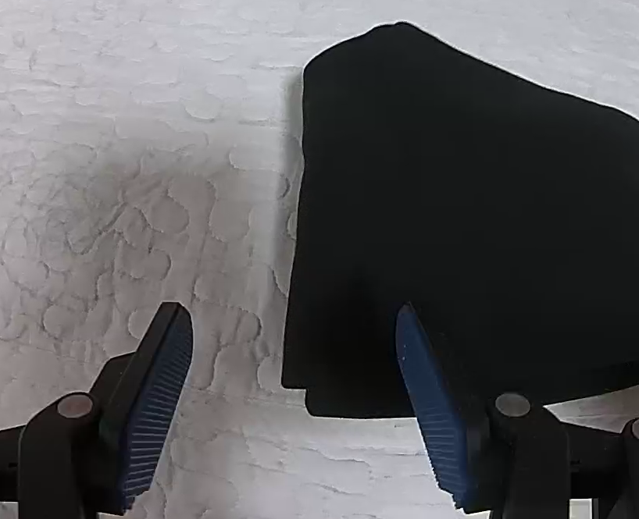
- Find a white quilted bed and give the pixel.
- (44, 83)
